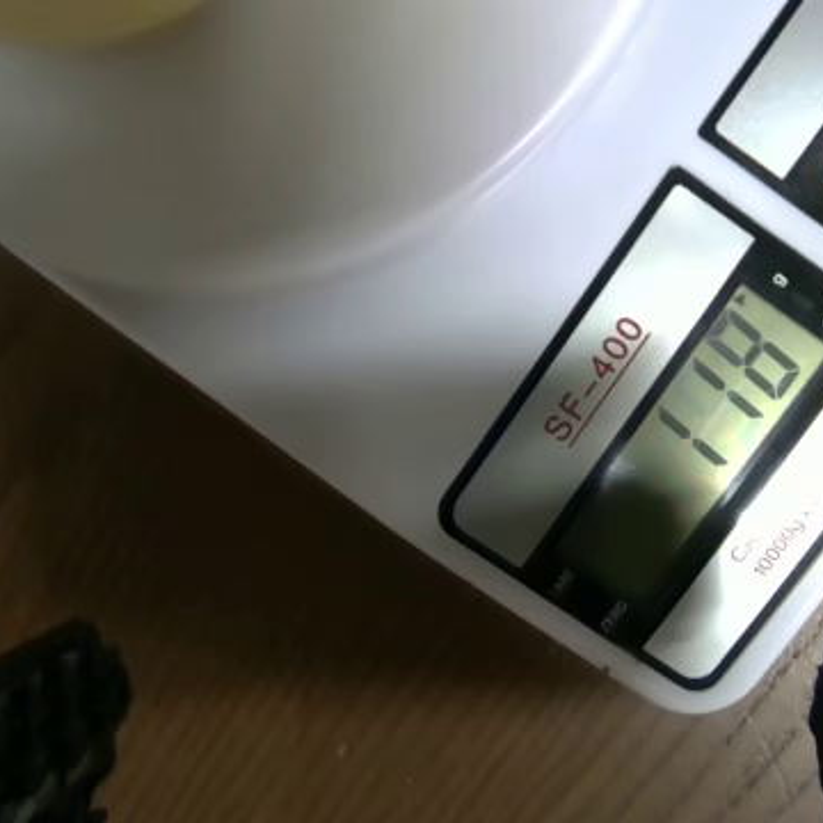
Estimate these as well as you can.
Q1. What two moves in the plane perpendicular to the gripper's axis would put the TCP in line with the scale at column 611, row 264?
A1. Right by 22 mm / up by 42 mm.

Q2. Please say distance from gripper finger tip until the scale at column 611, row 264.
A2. About 65 mm.

